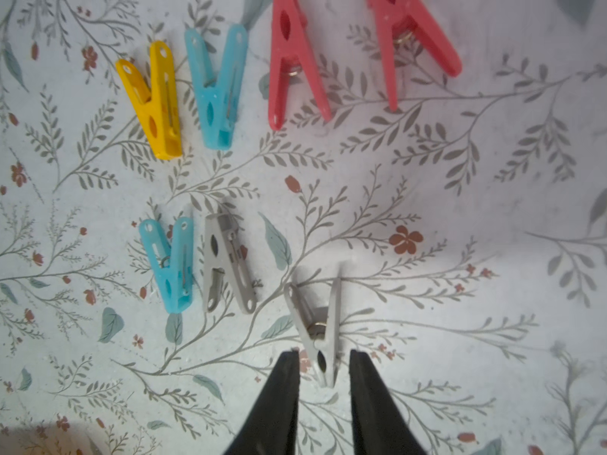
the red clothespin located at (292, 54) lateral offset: left: 15 millimeters
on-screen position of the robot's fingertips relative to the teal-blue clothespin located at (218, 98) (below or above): below
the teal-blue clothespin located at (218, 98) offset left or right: left: 54 millimeters
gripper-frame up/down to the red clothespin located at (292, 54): up: 100 millimeters
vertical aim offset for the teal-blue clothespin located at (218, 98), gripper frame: up: 83 millimeters
